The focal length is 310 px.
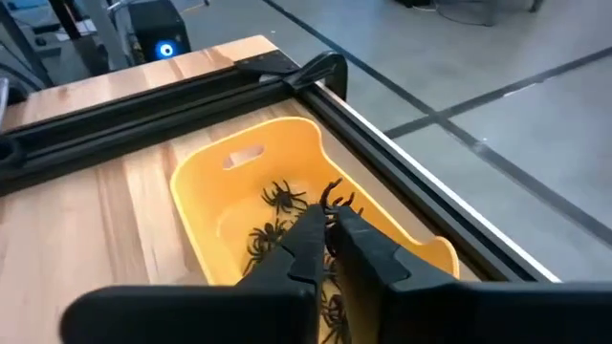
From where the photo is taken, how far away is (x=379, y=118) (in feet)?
5.673

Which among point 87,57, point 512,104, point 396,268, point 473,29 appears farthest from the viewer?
point 473,29

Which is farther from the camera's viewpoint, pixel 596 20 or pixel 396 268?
pixel 596 20

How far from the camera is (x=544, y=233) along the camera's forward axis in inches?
45.93

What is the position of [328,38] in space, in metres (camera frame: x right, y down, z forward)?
(0.199, -1.066, 2.530)

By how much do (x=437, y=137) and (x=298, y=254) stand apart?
66.24 inches

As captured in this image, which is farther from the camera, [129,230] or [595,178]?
[595,178]

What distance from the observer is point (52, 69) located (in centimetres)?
203.5

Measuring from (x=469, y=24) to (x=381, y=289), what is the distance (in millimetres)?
3184

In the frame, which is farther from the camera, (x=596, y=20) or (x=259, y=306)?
(x=596, y=20)

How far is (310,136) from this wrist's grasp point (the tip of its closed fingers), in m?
0.122

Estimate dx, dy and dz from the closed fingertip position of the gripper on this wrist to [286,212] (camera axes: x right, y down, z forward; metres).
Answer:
(-0.024, 0.013, 0.121)

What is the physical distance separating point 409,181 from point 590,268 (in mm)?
1270

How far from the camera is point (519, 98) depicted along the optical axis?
1.818 m

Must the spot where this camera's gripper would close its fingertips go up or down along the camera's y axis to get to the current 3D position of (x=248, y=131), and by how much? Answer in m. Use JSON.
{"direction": "up", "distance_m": 0.045}

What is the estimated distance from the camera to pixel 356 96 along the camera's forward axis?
6.235ft

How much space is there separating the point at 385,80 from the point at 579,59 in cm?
138.5

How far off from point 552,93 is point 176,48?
2.169m

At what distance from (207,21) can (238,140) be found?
3.155 meters

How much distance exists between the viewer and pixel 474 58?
218.7 centimetres

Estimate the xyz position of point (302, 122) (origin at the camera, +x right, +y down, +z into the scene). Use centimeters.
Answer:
(-0.1, -3.3, 22.2)

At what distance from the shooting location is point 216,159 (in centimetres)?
20.8

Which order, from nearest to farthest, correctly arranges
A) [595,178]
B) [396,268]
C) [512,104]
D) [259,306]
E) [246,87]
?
1. [259,306]
2. [396,268]
3. [246,87]
4. [595,178]
5. [512,104]

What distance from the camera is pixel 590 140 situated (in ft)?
5.020

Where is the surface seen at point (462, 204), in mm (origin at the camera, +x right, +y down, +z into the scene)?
(112, 25, 220)

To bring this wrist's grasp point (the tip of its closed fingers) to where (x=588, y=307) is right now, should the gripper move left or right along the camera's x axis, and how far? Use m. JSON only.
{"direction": "right", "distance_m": 0.023}

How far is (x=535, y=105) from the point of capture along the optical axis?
5.794ft
